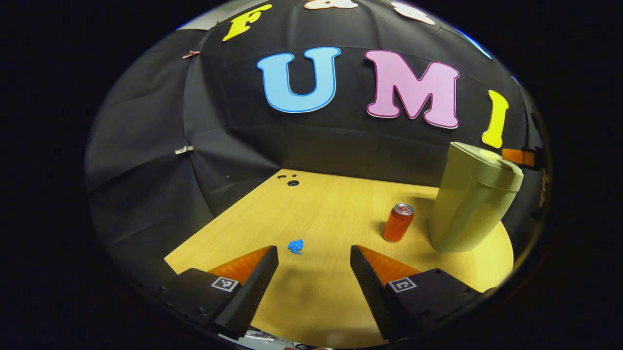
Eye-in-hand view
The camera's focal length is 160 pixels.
Which one is more distant from the lens: the point at [387, 268] or the point at [394, 162]? Tell me briefly.

The point at [394, 162], I'd say.

how far is it the point at [436, 129] to the point at [375, 87]
Tell me briefly.

~27.7 centimeters

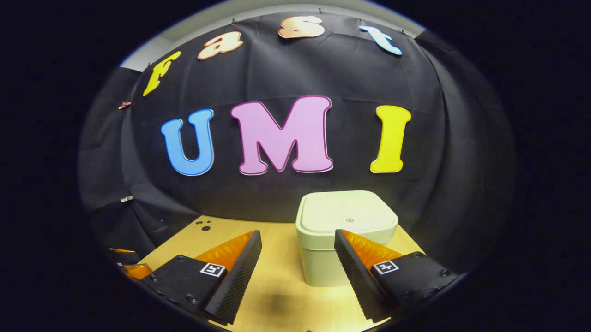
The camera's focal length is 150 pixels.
Which one is more distant from the lens: the point at [188, 140] or the point at [306, 247]? Tell me briefly.

The point at [188, 140], I'd say.

how far is it the point at [306, 247] to the point at [188, 140]
Tell me briefly.

~61.7 centimeters

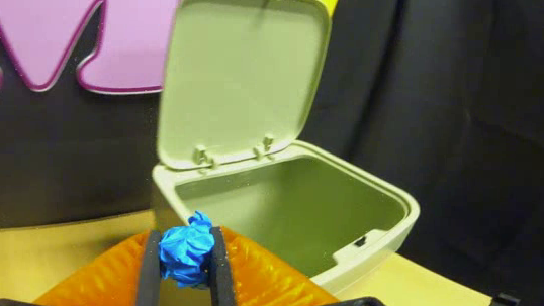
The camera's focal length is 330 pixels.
Which one is more distant from the lens: the point at [174, 112] or the point at [114, 262]? Tell me briefly.

The point at [174, 112], I'd say.

how far is it the point at [114, 262] to the point at [206, 260]
Tell me briefly.

~3.8 centimeters

